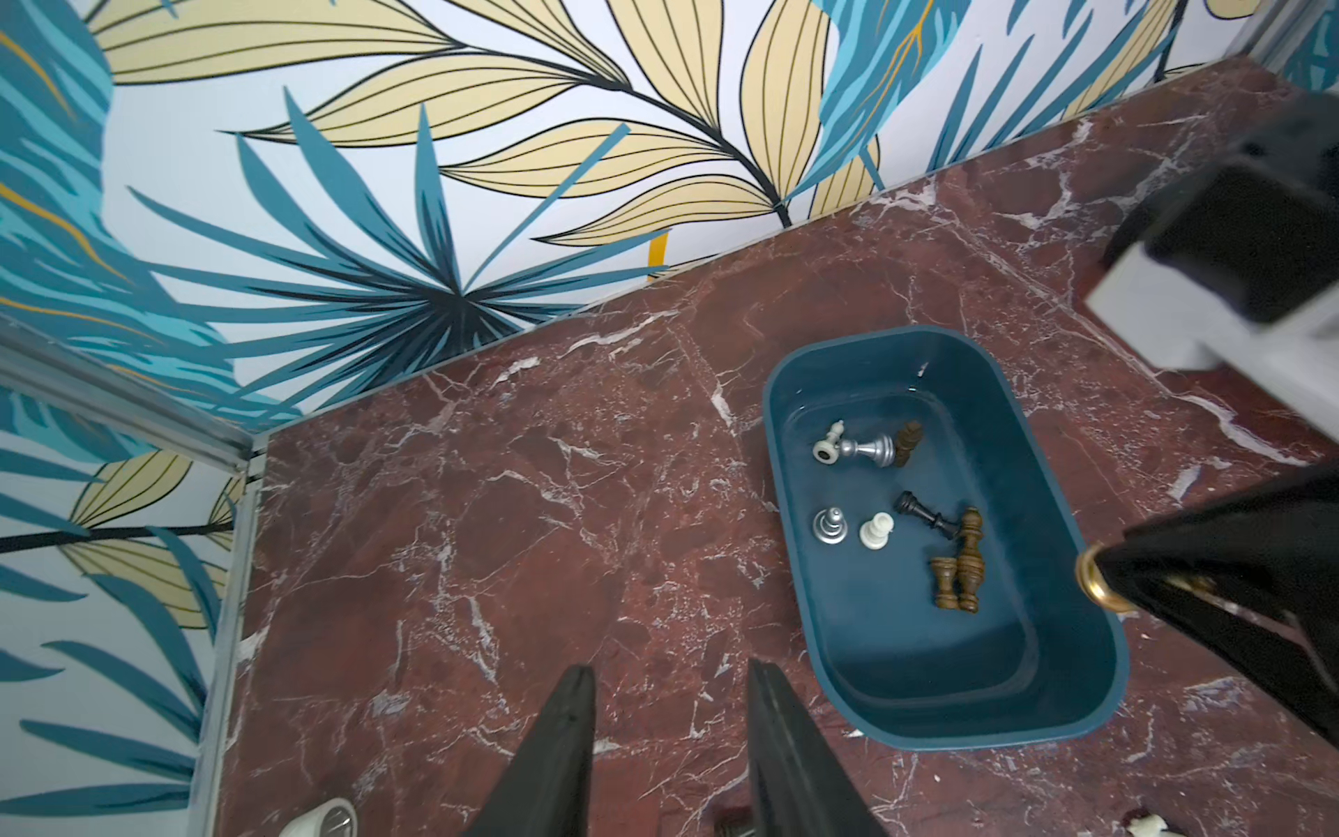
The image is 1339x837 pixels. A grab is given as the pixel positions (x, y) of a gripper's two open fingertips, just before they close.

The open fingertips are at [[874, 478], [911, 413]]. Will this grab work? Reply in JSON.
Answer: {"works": true}

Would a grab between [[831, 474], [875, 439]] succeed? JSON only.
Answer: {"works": false, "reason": "finger_hits_object"}

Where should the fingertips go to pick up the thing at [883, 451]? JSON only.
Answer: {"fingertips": [[819, 483], [886, 430]]}

